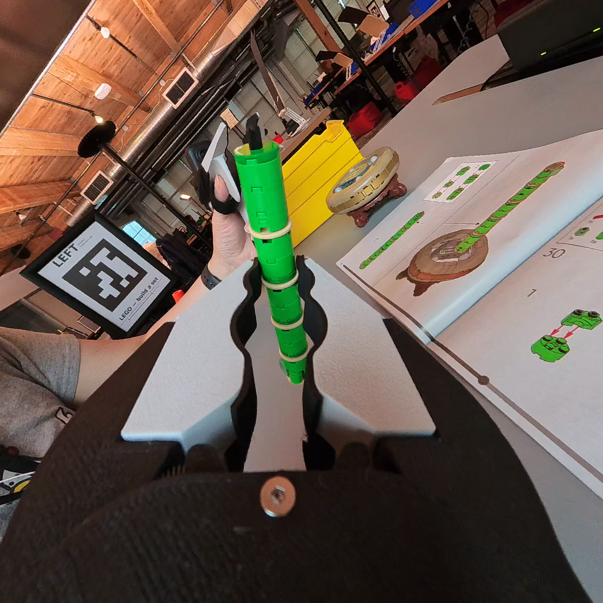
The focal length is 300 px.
Q: Checking: how far is the point at (23, 395) from my camera right now in millimeters?
A: about 344 millimeters
Q: Please tell me the depth of the point at (338, 358) as seen from the camera. (in millimeters)
A: about 83 millimeters
Q: Please compute the straight-line distance between the point at (101, 234) and the point at (464, 515). (in millimeters)
A: about 986 millimeters
Q: Give the depth of the point at (63, 73) relative to the camera. (in millimeters)
A: about 3273 millimeters
Q: Between the point at (101, 234) and the point at (289, 343), which is further from where the shot was taken?
A: the point at (101, 234)
Q: Seen from the camera, which is farther off, the point at (378, 339) or the point at (464, 515)?
A: the point at (378, 339)
Q: How far is the point at (378, 339) located from the point at (289, 343) in millimeters?
A: about 78 millimeters
